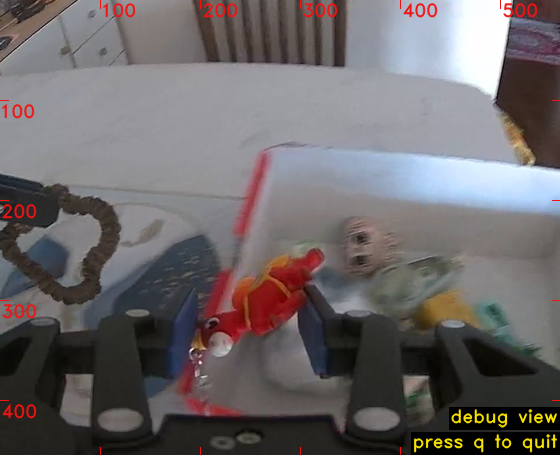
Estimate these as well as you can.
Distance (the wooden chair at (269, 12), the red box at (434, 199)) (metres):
1.045
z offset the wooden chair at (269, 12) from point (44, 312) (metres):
0.801
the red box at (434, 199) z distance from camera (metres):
0.350
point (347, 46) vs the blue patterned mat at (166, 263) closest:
blue patterned mat at (166, 263)
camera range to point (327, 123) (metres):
0.545
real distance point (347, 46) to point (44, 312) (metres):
1.211
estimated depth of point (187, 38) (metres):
1.337
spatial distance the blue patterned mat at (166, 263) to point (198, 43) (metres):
1.151
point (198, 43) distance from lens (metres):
1.351
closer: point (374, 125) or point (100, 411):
point (100, 411)
